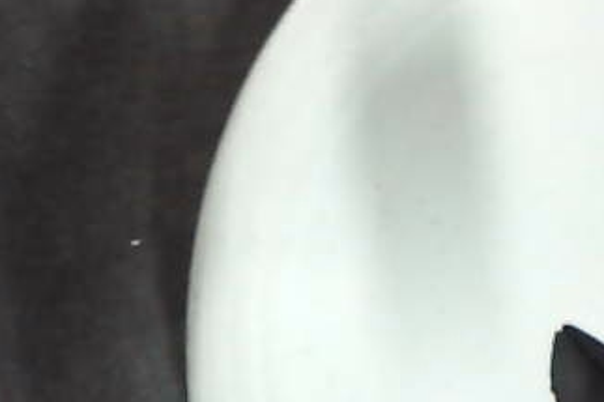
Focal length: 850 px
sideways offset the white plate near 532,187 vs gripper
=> right: 5.9 cm
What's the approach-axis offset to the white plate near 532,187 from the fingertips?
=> 7.1 cm
